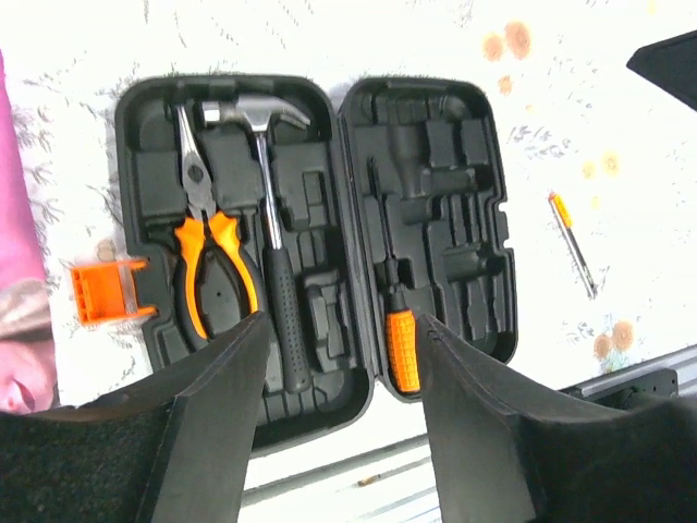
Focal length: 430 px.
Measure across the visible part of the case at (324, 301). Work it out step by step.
Physical span ≈ 25.3 cm
Opposite edges: (300, 78), (339, 428)
Span in the image = √((339 - 300)² + (428 - 78)²) = 352 px
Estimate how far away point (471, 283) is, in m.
0.369
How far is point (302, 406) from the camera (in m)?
0.321
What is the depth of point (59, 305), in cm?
26.2
